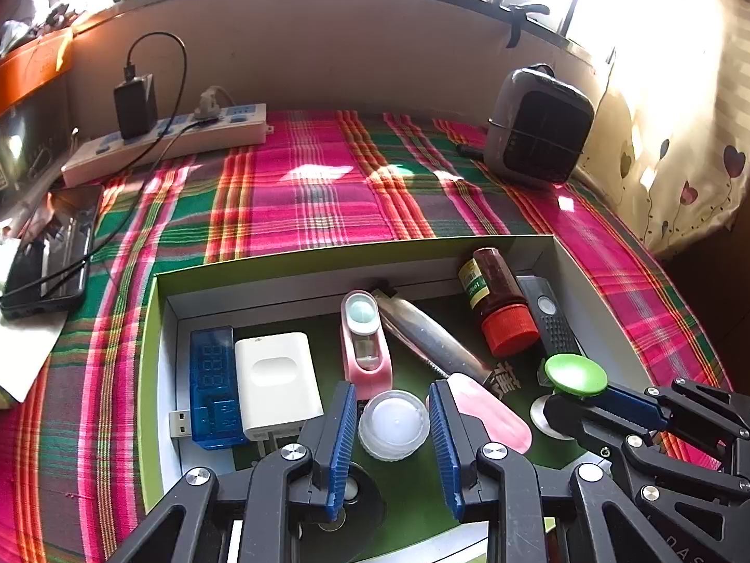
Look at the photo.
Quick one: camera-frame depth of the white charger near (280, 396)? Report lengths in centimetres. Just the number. 11.3
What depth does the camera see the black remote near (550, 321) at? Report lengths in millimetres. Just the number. 162
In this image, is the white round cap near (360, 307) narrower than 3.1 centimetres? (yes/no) Yes
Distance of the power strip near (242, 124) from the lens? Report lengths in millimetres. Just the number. 255
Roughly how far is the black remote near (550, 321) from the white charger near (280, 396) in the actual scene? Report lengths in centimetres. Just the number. 14.2
